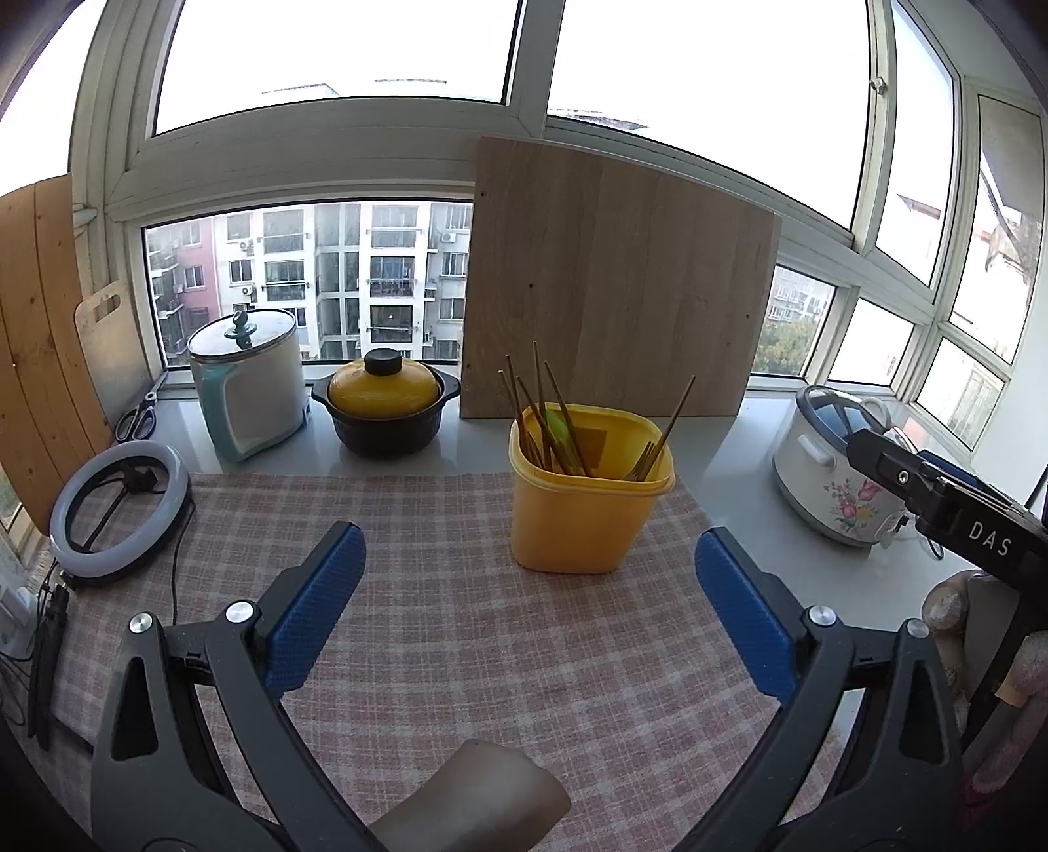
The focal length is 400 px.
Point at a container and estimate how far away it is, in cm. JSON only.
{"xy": [573, 525], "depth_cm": 33.9}
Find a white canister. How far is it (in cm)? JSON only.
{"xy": [245, 359], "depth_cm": 39.6}
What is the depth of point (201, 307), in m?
0.525
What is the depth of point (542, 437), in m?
0.392
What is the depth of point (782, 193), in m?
0.634
